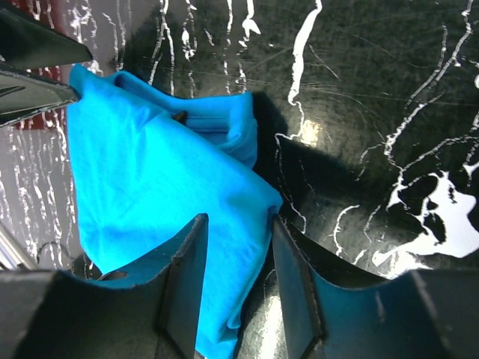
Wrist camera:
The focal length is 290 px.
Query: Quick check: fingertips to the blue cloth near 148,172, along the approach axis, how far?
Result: 6.1 centimetres
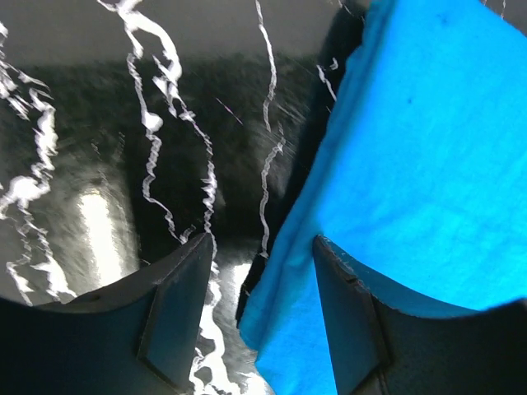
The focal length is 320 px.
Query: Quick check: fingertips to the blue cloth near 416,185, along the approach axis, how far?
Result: 1.7 centimetres
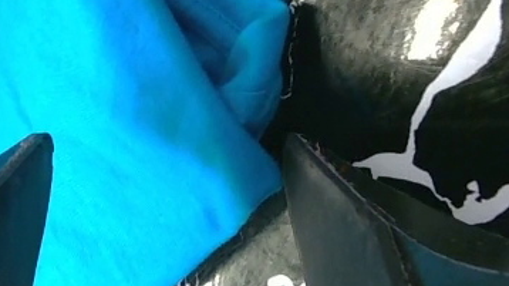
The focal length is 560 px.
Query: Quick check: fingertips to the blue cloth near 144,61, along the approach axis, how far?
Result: 2.3 centimetres
